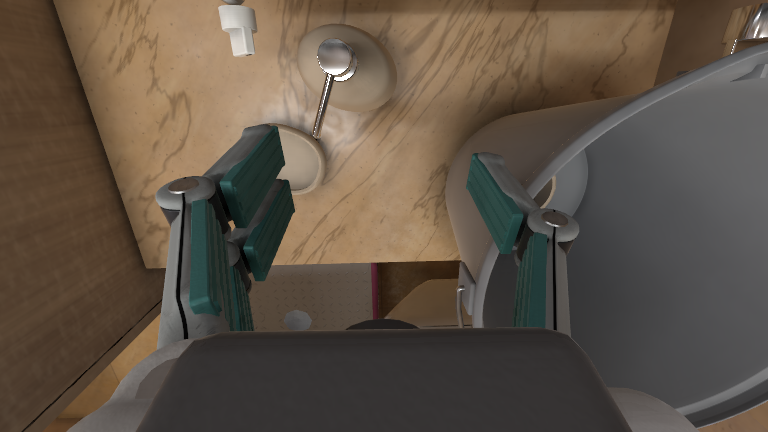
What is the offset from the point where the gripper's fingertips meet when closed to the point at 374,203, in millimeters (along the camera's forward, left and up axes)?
(316, 12, 5)

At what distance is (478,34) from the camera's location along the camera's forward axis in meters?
0.372

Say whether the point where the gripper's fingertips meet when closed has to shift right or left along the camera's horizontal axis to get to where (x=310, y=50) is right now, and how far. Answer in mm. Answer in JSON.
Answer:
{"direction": "left", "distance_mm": 66}

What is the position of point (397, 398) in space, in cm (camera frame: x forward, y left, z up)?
(1.9, -0.1, -1.2)

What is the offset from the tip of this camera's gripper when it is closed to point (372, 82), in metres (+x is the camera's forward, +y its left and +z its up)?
(0.161, 0.009, 0.115)

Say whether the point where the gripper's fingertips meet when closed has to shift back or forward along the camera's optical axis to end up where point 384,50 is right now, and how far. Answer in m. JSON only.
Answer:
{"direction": "forward", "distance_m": 0.178}

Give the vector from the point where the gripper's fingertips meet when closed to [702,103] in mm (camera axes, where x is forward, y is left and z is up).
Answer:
(90, -235, 69)

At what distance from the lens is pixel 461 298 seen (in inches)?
8.52

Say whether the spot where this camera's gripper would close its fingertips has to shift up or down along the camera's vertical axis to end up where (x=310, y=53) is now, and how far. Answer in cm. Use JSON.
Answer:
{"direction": "up", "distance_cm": 13.7}

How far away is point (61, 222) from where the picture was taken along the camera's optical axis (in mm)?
355

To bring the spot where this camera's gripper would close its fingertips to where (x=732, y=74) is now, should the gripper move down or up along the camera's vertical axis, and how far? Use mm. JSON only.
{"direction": "up", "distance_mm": 62}

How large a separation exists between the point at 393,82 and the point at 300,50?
0.099 meters

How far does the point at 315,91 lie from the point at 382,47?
0.269 ft

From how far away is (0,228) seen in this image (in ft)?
0.977

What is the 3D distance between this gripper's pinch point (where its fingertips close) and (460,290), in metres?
0.118

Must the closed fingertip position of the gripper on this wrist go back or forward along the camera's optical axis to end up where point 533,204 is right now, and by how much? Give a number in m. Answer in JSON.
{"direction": "back", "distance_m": 0.028}

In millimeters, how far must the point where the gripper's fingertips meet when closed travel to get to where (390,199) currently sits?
315

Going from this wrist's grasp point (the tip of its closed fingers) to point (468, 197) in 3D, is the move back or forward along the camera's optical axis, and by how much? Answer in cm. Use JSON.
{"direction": "forward", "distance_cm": 15.6}

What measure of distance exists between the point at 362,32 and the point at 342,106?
0.239 ft

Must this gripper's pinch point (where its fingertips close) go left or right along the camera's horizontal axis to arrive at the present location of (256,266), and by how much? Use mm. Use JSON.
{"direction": "left", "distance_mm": 44}
